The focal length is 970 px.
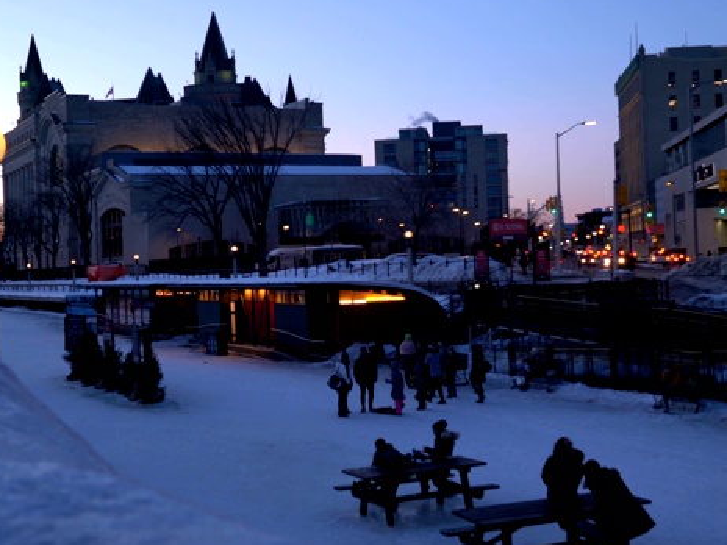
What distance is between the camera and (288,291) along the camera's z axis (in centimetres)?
3769

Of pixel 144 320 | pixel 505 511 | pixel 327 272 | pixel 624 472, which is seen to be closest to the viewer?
pixel 505 511

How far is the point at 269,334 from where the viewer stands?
40.5m

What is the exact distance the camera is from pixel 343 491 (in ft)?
44.8

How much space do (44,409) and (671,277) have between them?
148ft

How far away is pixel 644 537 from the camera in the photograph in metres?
11.6

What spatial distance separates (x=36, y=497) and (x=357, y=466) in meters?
13.2

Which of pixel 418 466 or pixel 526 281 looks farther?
pixel 526 281

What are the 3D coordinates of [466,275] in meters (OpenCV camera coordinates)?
(5.36, 0.16, 50.28)

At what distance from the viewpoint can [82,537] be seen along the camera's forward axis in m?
2.93

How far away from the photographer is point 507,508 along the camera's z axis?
1061 centimetres

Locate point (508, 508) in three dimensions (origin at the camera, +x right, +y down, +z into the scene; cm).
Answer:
(159, 259, 1061)

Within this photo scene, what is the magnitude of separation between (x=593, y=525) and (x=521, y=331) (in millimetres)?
27015

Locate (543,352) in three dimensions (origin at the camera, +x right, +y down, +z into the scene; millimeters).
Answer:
(5237, 2323, 28201)

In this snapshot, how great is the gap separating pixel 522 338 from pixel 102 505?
33019 millimetres

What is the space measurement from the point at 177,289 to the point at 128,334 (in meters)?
4.52

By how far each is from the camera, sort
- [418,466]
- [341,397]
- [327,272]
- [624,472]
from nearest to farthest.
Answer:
[418,466]
[624,472]
[341,397]
[327,272]

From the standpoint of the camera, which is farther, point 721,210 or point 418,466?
point 721,210

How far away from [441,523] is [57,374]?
24939 millimetres

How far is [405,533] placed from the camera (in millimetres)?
11846

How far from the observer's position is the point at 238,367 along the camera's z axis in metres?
34.3

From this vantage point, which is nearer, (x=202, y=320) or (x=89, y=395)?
(x=89, y=395)

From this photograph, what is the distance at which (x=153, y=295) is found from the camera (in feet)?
161
